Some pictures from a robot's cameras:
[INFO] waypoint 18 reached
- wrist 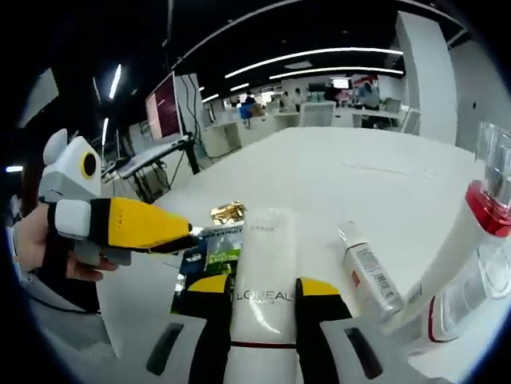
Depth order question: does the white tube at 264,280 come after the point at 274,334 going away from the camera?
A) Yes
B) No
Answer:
A
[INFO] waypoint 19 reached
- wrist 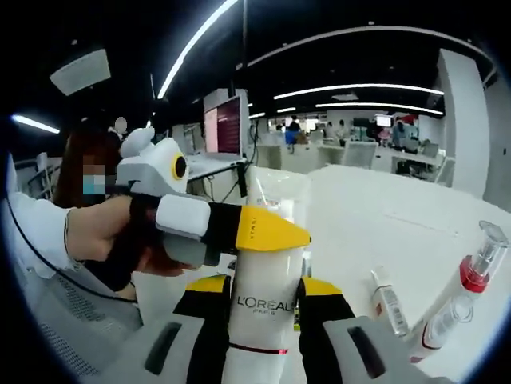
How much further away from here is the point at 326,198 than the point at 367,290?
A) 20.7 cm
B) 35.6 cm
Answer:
B
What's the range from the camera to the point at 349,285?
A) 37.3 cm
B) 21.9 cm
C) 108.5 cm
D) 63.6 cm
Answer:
B
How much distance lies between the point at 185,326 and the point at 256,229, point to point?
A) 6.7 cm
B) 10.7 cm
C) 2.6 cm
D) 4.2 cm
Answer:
A
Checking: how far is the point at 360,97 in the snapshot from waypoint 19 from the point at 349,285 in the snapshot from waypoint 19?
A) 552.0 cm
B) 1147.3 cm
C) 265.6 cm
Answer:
A
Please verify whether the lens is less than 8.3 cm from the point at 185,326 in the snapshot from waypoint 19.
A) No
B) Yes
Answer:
B
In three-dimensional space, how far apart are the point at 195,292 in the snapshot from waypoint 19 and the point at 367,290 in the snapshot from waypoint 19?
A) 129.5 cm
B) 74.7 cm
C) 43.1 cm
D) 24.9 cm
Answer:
D
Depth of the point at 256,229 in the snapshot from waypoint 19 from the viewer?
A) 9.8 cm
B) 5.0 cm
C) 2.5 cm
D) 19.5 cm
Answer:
A
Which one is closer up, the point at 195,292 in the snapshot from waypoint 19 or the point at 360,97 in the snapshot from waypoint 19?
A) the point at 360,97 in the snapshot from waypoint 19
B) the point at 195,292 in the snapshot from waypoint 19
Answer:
B
